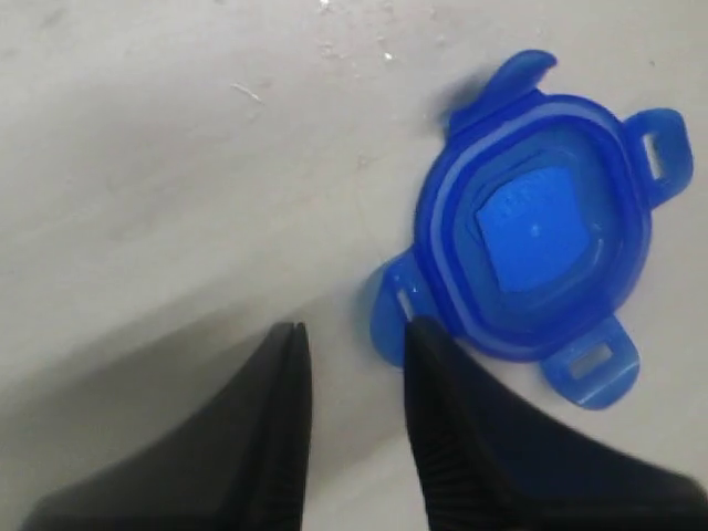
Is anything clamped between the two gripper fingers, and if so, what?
No, nothing appears to be clamped between the gripper fingers.

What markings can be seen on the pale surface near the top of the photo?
Small specks and scuffs

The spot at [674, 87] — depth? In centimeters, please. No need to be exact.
The camera is 19 centimeters from the spot at [674, 87].

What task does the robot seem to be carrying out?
The gripper seems to be reaching to pick up a blue plastic lid.

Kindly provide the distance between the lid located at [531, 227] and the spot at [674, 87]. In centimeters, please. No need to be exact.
They're about 7 centimeters apart.

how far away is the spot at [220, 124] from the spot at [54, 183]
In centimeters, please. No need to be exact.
They're about 4 centimeters apart.

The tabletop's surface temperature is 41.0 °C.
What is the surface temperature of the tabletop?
The tabletop's surface temperature is 41.0 °C.

